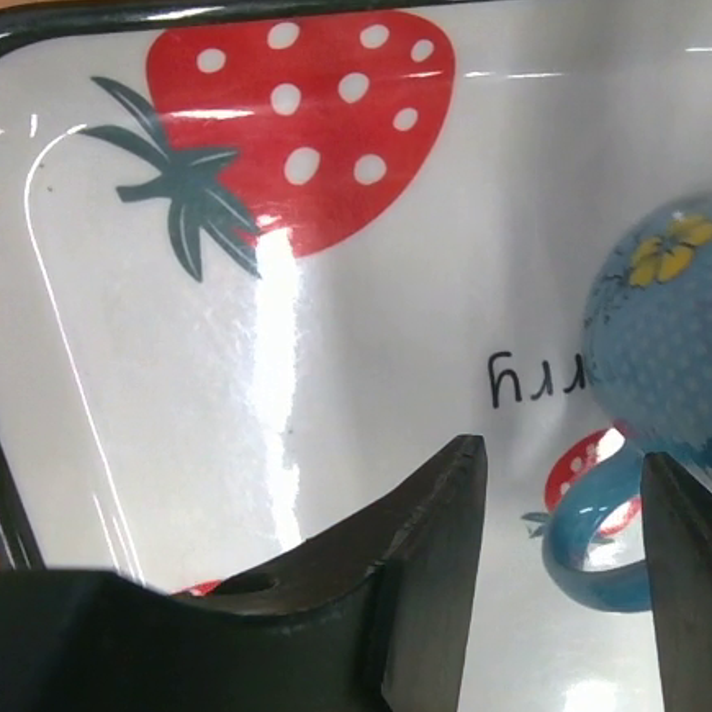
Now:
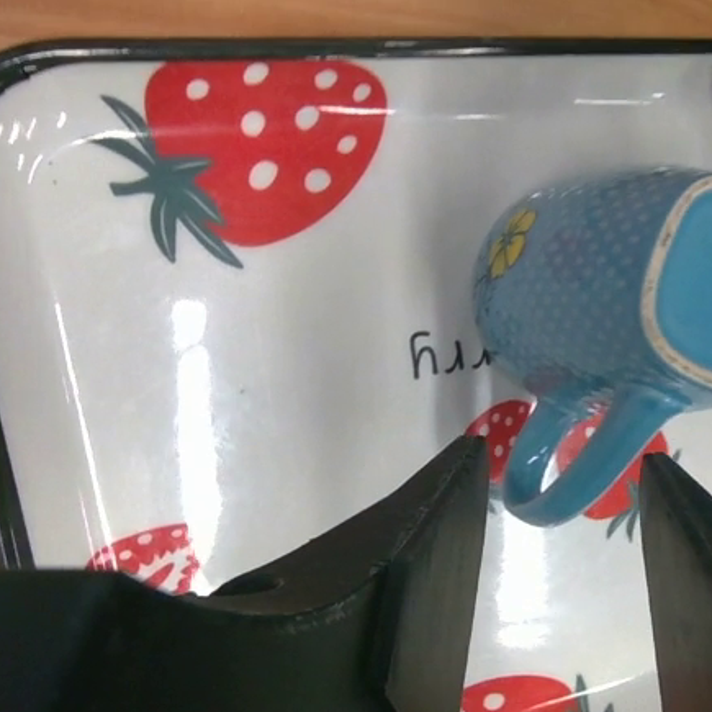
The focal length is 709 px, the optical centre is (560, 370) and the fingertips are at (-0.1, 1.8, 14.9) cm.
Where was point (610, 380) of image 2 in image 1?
out of view
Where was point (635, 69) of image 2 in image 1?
out of view
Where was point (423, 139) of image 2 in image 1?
[500, 107]
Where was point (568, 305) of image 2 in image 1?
out of view
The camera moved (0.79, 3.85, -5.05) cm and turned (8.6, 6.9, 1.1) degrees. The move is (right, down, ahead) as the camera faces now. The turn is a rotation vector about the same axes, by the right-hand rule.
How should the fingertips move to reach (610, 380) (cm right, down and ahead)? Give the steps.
Same point in image 1: out of view, so can't triangulate
Depth by eye ≈ 18.1 cm
Right of the camera = (x - centre x) * depth / focal length = (610 - 560) * 18.1 / 709 = 1.3 cm
Down from the camera = (y - centre y) * depth / focal length = (380 - 370) * 18.1 / 709 = 0.3 cm
Offset = (right, down, depth) - fingertips = (1.3, 0.3, 18.1) - (-0.1, 1.8, 14.9) = (1.4, -1.5, 3.2) cm
Between the fingers? no
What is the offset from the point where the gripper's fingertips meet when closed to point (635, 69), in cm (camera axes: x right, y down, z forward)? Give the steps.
Same point in image 1: out of view, so can't triangulate
Depth by eye ≈ 26.1 cm
Right of the camera = (x - centre x) * depth / focal length = (635 - 560) * 26.1 / 709 = 2.8 cm
Down from the camera = (y - centre y) * depth / focal length = (69 - 370) * 26.1 / 709 = -11.1 cm
Offset = (right, down, depth) - fingertips = (2.8, -11.1, 26.1) - (-0.1, 1.8, 14.9) = (2.9, -12.9, 11.2) cm
Between the fingers? no
